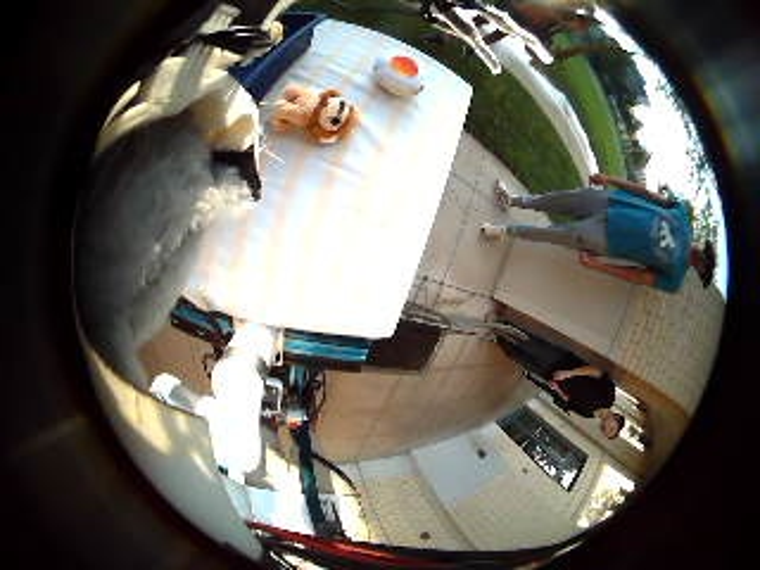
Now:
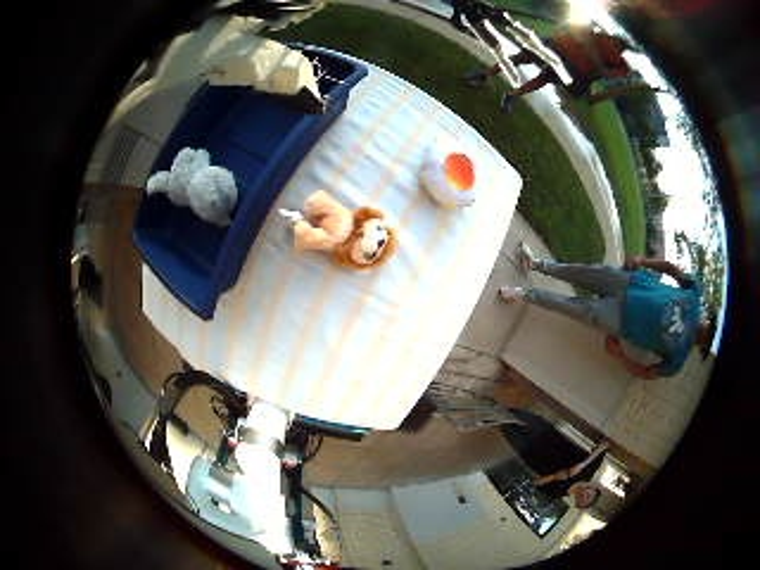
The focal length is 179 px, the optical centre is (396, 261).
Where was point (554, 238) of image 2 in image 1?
[531, 179]
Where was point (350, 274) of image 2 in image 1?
[320, 149]
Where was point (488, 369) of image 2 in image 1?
[483, 309]
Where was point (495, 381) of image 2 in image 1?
[492, 321]
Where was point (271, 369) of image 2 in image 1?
[250, 264]
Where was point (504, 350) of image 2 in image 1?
[496, 289]
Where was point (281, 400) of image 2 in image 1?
[263, 305]
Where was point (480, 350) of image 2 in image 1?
[473, 291]
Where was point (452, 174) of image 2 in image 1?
[397, 66]
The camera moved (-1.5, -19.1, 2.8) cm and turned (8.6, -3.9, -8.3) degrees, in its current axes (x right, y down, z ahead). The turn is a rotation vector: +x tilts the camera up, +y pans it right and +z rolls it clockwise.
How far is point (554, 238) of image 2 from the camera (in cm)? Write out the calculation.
Same point in image 1: (531, 179)
Lens distortion: too large to triangulate
Depth by eye ≈ 146.8 cm
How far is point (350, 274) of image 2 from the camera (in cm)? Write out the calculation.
Same point in image 1: (320, 149)
Lens distortion: too large to triangulate
Depth by eye ≈ 27.9 cm
